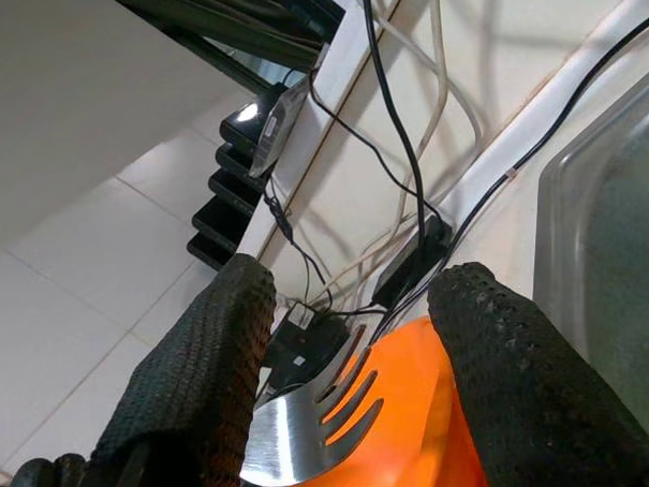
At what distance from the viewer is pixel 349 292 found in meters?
0.667

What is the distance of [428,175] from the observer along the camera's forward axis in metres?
0.504

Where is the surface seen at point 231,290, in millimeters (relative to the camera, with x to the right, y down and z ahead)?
(-18, 9, 82)

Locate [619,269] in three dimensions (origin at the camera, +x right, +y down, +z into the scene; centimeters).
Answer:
(18.2, 1.6, 25.8)

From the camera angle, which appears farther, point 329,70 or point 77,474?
point 329,70

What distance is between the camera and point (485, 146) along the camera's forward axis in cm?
45.7

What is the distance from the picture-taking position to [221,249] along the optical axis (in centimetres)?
82.0

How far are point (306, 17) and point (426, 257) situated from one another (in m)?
0.307

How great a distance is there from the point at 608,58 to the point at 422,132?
181 mm

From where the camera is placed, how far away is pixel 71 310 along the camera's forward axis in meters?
0.828

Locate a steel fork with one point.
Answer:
(308, 422)

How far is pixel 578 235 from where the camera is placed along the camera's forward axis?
0.923 feet

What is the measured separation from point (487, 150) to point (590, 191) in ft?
0.563

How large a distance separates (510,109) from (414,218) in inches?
6.39

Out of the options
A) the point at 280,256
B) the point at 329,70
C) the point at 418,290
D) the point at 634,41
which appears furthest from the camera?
the point at 280,256

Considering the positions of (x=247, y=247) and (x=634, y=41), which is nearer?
(x=634, y=41)

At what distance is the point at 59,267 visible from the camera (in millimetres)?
857

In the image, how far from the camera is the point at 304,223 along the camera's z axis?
0.634 m
